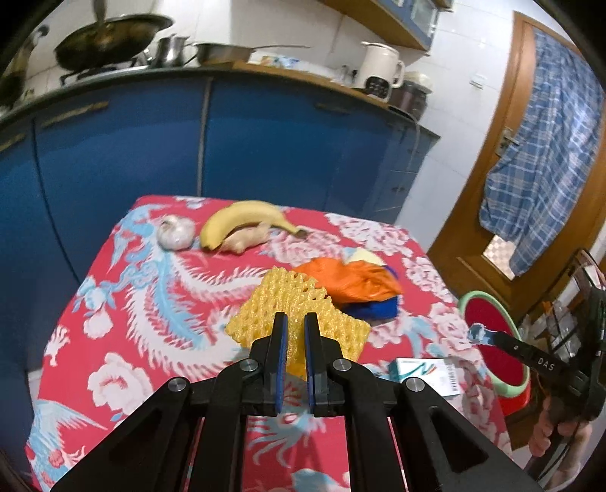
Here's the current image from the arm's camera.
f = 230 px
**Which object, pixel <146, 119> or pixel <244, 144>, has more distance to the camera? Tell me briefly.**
Pixel <244, 144> sits farther back.

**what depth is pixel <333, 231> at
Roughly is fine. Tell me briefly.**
0.41 m from the camera.

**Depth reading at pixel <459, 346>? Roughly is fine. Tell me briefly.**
About 0.26 m.

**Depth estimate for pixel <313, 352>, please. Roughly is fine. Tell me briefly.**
That's 0.08 m.

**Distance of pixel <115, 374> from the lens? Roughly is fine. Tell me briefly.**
About 0.15 m.

